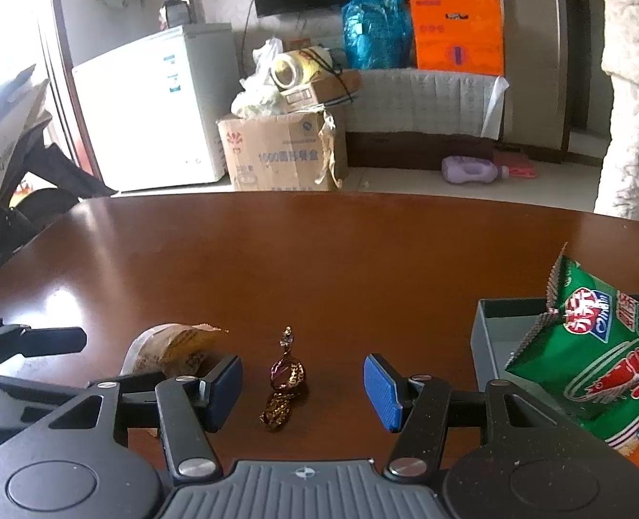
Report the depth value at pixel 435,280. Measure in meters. 0.31
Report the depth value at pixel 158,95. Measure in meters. 1.61
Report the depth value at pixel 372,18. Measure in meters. 1.40
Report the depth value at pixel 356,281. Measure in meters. 0.32
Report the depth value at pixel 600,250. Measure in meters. 0.32
